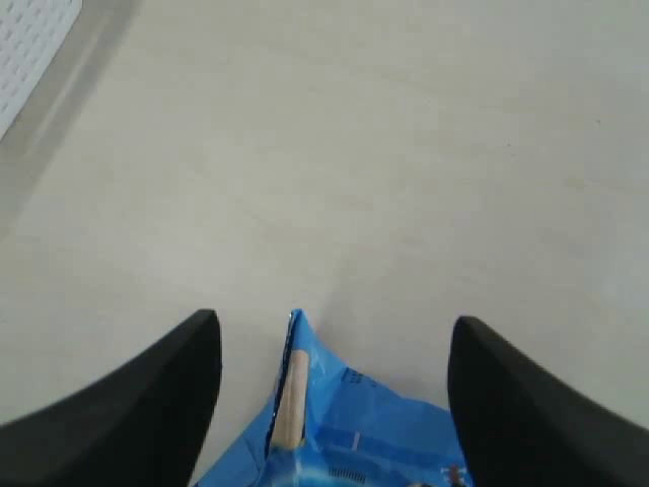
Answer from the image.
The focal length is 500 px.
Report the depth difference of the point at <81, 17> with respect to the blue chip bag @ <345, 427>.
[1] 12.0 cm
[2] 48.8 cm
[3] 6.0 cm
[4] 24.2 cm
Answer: 3
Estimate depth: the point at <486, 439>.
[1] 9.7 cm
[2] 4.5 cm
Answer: 1
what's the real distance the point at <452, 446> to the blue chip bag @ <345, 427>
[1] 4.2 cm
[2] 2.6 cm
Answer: 1
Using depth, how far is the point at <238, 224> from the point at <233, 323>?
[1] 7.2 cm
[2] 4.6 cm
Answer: 2
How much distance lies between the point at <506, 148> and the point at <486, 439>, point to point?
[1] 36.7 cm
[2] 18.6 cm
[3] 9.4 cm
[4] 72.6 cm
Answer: 2
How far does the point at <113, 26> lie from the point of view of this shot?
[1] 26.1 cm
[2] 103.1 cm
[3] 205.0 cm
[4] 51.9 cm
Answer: 1
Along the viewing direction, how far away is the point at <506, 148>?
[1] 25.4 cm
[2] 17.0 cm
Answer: 1
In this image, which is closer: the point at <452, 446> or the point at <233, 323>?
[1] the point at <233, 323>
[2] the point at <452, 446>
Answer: 2
